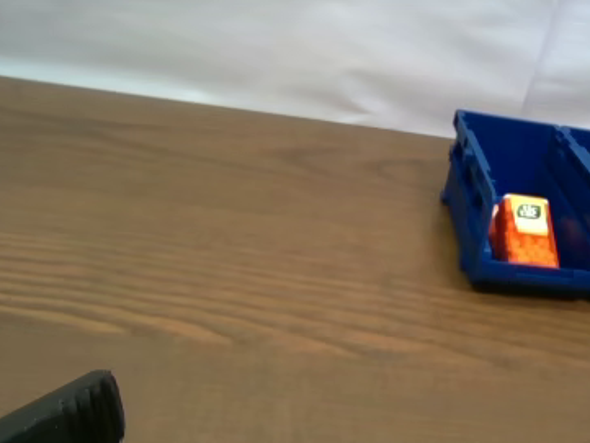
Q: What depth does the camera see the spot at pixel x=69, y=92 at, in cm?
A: Approximately 61.4 cm.
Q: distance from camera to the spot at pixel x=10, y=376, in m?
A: Approximately 0.300 m.
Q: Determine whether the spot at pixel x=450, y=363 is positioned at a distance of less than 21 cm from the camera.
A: No.
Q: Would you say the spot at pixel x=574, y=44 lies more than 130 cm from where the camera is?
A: No.
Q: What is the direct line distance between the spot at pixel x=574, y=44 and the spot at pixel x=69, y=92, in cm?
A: Approximately 54.7 cm.
